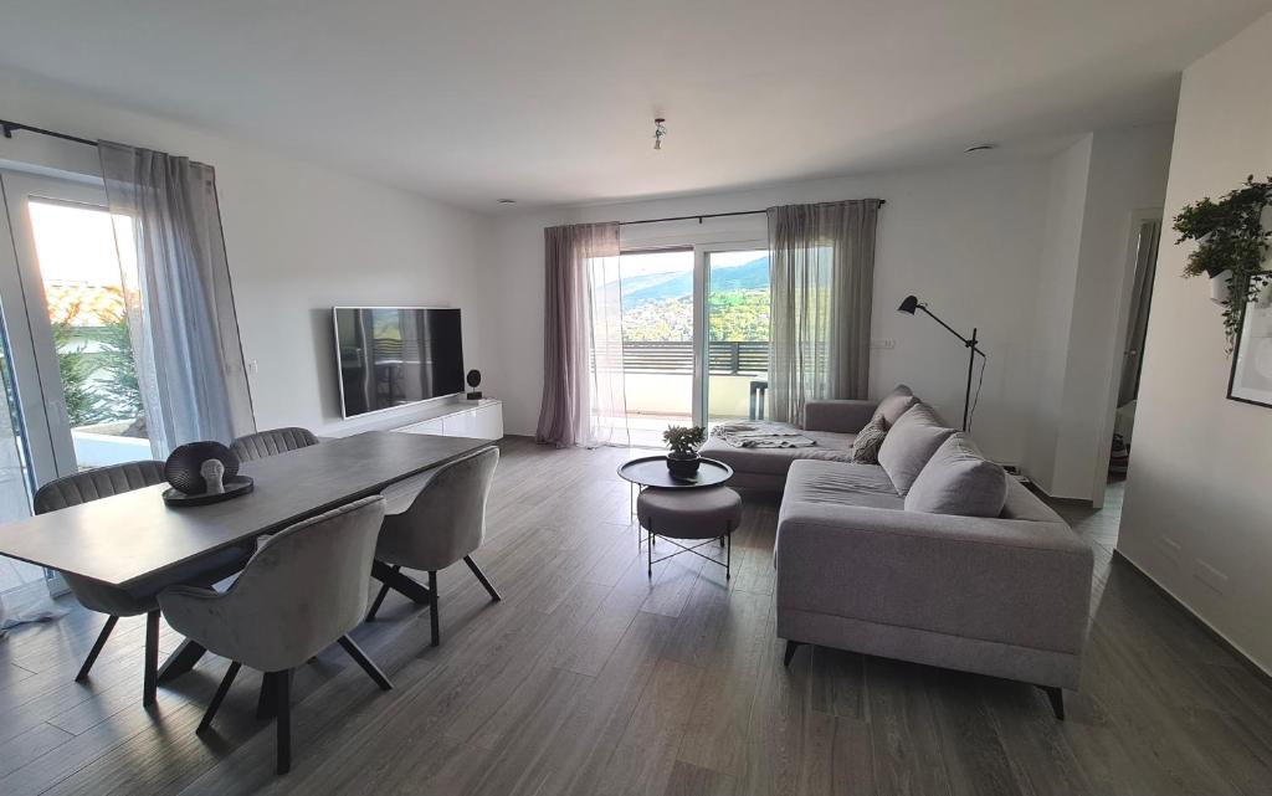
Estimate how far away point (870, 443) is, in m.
3.406
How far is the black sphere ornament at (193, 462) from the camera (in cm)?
192.2
